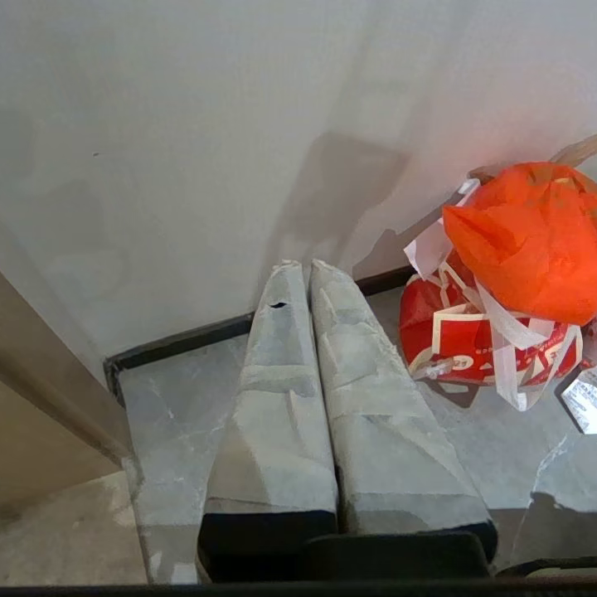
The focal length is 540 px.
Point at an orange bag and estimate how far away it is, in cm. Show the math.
Position in the image: (536, 233)
Opposite edges: (501, 172), (593, 317)
Apparent size = √((593 − 501)² + (317 − 172)²) = 172 px
Actual size ≈ 19.4 cm
Depth = focal length × actual size ÷ apparent size = 540 × 19.4 ÷ 172 = 60.9 cm
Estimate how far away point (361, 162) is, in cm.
60.0
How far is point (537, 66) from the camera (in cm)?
55.1
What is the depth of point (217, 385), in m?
0.830
